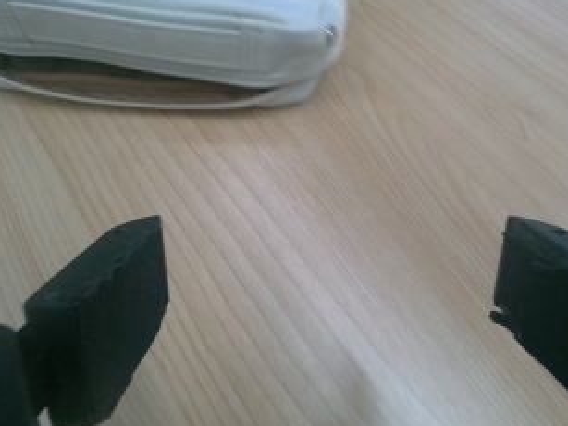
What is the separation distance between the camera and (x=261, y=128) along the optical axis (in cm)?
22.8

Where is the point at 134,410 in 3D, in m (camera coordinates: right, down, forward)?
(-0.057, 0.076, 0.155)

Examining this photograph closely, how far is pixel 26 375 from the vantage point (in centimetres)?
6.2

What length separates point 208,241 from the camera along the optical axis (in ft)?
0.63

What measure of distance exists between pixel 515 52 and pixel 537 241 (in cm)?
24.5

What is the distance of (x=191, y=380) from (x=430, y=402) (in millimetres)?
95

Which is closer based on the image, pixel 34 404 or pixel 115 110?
pixel 34 404

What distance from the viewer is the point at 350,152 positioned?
22.1 cm

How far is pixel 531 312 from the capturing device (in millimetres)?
82

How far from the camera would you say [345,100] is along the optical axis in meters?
0.24

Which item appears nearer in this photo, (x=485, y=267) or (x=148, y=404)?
(x=148, y=404)

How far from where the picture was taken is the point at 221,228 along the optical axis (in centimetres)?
19.5

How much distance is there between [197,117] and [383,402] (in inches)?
6.85

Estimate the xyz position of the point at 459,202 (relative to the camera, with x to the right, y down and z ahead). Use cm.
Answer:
(9.1, -0.5, 20.5)

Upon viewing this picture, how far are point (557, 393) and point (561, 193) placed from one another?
10.5 centimetres

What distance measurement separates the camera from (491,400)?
0.16 meters
